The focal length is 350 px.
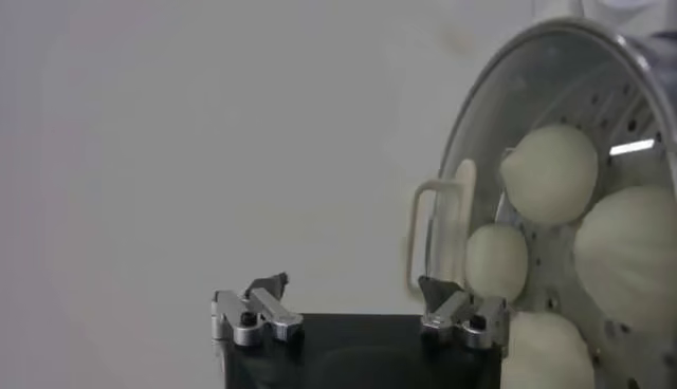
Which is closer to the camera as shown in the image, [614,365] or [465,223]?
[614,365]

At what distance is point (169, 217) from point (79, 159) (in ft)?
0.567

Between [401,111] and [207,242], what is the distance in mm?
395

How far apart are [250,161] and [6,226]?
397mm

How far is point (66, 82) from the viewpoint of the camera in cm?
56.3

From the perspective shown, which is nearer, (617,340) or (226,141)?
(617,340)

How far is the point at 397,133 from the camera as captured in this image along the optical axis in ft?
1.963

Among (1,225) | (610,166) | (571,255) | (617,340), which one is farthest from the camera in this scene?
(1,225)

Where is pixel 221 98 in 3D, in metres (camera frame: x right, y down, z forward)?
(-0.199, -0.163, 0.582)

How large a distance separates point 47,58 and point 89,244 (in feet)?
1.018

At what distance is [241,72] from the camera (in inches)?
23.01

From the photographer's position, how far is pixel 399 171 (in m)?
0.610

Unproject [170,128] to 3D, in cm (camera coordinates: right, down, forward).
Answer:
(-28.2, -11.2, 57.6)

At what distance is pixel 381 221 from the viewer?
0.608 metres

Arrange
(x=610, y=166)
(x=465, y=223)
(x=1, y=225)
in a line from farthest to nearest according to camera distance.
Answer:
1. (x=1, y=225)
2. (x=465, y=223)
3. (x=610, y=166)

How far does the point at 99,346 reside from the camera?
0.566 meters

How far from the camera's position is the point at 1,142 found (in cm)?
55.0

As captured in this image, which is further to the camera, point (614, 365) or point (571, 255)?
point (571, 255)

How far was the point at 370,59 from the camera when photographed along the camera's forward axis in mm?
599

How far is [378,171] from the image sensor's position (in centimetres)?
61.0

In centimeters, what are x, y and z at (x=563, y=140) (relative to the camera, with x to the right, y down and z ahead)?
(17.8, -4.5, 27.5)

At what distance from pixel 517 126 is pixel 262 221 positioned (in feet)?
1.367

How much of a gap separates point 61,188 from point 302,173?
1.280 ft
